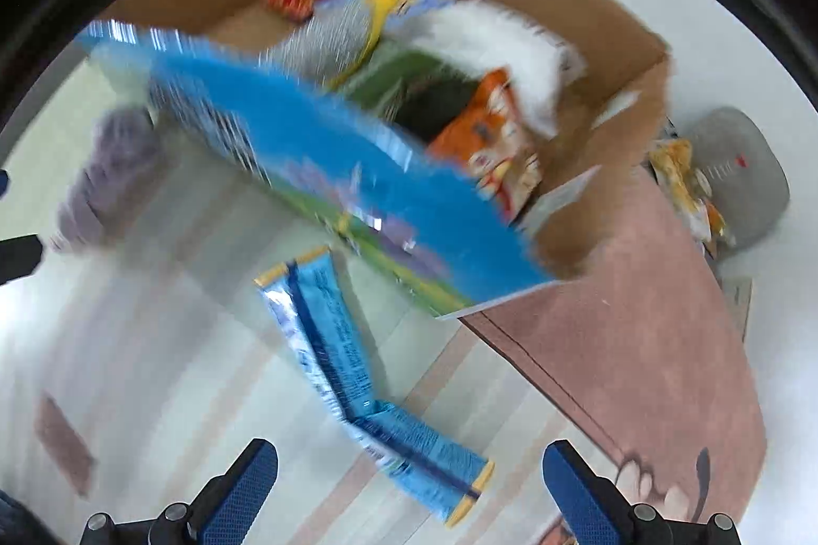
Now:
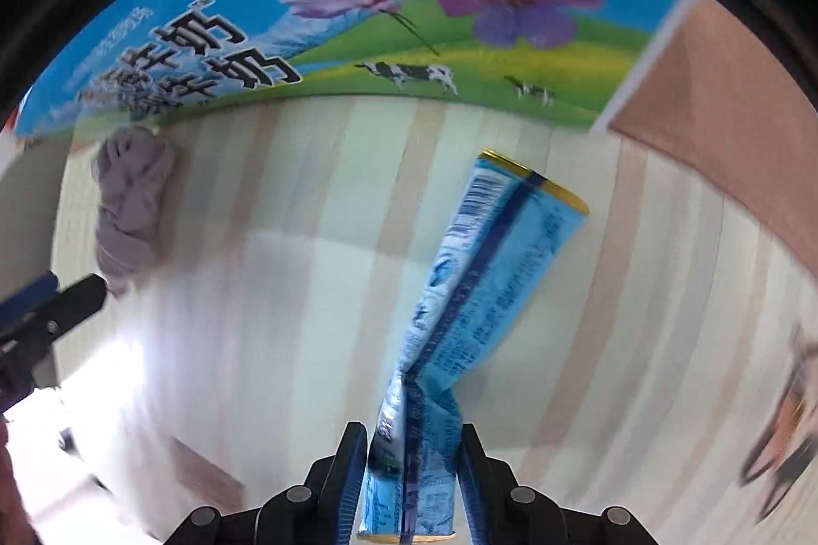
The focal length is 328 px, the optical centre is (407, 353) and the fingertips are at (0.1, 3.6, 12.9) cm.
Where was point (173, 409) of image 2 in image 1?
[61, 370]
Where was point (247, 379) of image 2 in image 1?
[133, 382]
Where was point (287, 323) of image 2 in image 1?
[180, 356]
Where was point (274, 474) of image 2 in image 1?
[127, 464]
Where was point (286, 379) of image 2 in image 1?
[163, 397]
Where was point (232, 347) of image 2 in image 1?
[133, 349]
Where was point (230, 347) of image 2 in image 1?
[131, 348]
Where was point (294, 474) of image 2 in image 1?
[142, 473]
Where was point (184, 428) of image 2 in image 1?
[64, 392]
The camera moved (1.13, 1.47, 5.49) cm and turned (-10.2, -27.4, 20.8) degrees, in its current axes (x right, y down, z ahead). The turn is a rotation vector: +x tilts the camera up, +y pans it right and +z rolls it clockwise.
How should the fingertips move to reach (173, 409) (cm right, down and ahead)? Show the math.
Match in image 1: (61, 370)
Lens distortion: too large to triangulate
Estimated depth ≈ 17.6 cm
Right of the camera ≈ -15.6 cm
Down from the camera ≈ 3.7 cm
From the fingertips = (right, down, depth) - fingertips = (-15.6, 3.7, 17.6) - (0.1, 3.6, 12.9) = (-15.7, 0.1, 4.7) cm
If I closed now, would that point be between the fingertips? no
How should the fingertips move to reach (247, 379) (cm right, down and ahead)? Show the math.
Match in image 1: (133, 382)
Lens distortion: too large to triangulate
Estimated depth ≈ 15.1 cm
Right of the camera ≈ -8.1 cm
Down from the camera ≈ 1.3 cm
From the fingertips = (right, down, depth) - fingertips = (-8.1, 1.3, 15.1) - (0.1, 3.6, 12.9) = (-8.2, -2.3, 2.2) cm
If I closed now, would that point be between the fingertips? no
